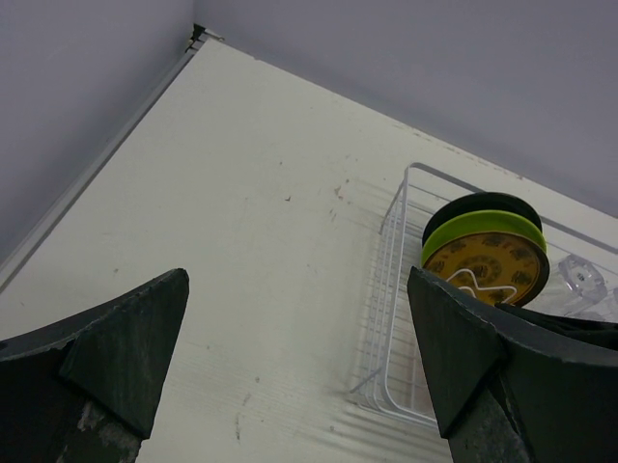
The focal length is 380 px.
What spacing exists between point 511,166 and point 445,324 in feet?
2.555

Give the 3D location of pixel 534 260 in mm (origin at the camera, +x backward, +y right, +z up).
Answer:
(-446, 262, -32)

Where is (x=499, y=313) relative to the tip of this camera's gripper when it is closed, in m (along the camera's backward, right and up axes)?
(0.048, 0.057, 0.003)

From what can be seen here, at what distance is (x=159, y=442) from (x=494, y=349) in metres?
0.355

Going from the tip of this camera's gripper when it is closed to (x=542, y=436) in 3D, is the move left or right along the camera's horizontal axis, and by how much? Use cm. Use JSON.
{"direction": "right", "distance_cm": 5.0}

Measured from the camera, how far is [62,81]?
1.360 ft

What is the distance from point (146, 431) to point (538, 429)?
0.108 metres

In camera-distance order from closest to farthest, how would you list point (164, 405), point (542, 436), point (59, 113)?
point (542, 436) < point (164, 405) < point (59, 113)

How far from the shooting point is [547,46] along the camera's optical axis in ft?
1.933

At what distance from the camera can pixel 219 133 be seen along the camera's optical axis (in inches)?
22.08

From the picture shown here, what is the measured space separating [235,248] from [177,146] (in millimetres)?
179

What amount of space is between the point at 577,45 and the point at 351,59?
358 mm

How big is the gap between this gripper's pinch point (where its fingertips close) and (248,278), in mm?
313

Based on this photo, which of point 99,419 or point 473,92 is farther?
point 473,92

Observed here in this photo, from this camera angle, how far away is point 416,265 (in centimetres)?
54.2

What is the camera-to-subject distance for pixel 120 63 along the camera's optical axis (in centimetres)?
51.0

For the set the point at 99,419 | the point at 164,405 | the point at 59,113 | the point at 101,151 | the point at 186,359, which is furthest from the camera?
the point at 101,151

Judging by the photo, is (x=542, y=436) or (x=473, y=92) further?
(x=473, y=92)

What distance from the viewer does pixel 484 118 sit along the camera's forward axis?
708 mm

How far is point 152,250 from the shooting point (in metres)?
0.433

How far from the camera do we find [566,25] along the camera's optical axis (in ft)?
1.845

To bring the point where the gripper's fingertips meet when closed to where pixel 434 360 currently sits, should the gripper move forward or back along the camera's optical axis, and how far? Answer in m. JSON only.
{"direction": "back", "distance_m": 0.026}

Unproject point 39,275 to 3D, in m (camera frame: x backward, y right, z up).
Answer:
(-0.382, -0.283, -0.042)

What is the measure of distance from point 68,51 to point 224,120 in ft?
0.713

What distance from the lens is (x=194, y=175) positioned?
0.507 meters

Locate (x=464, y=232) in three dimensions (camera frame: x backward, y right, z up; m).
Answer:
(-0.443, 0.177, 0.002)
